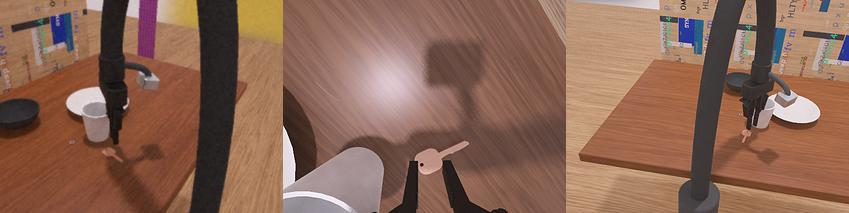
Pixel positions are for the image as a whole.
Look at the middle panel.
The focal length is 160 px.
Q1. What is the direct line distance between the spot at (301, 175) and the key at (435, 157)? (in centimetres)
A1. About 14cm

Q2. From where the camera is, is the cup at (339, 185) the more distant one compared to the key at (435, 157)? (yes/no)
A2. No

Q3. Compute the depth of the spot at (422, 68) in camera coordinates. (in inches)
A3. About 6in

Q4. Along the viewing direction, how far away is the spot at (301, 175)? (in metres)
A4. About 0.16m

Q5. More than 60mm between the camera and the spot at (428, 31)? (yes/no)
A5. Yes

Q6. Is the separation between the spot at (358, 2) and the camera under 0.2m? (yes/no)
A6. Yes

